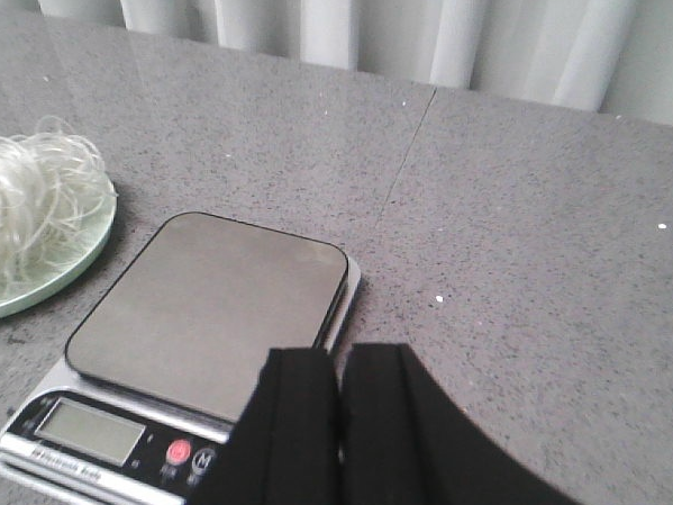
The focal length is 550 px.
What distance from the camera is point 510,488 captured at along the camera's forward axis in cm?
7.0

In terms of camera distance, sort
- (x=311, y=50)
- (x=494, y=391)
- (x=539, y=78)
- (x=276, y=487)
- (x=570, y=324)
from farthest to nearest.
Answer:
(x=311, y=50) → (x=539, y=78) → (x=570, y=324) → (x=494, y=391) → (x=276, y=487)

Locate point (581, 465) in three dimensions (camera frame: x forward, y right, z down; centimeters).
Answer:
(31.2, 13.4, 11.6)

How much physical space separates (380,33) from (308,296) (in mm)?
389

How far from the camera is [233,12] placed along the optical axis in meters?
0.633

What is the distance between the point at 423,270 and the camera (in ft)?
1.353

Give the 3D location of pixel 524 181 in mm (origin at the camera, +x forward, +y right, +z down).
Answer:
(493, 166, -63)

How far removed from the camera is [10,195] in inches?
13.85

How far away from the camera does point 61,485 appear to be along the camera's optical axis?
0.905ft

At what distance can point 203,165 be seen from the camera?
1.628ft

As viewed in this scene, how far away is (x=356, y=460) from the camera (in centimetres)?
8.1

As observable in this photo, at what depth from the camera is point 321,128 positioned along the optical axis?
54.5cm

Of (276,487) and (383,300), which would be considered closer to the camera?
(276,487)

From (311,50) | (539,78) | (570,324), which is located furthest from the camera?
(311,50)

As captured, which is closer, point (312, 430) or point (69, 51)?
point (312, 430)

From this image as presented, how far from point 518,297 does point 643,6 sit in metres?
0.334

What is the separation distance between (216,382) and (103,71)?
45.9 cm

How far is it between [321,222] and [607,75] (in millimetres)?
341

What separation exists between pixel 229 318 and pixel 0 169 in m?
0.182

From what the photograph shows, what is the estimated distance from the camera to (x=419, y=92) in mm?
600

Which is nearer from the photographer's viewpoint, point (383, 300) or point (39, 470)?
point (39, 470)

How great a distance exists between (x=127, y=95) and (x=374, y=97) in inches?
10.32

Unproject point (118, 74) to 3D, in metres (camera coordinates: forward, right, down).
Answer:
(0.609, -0.242, -0.197)
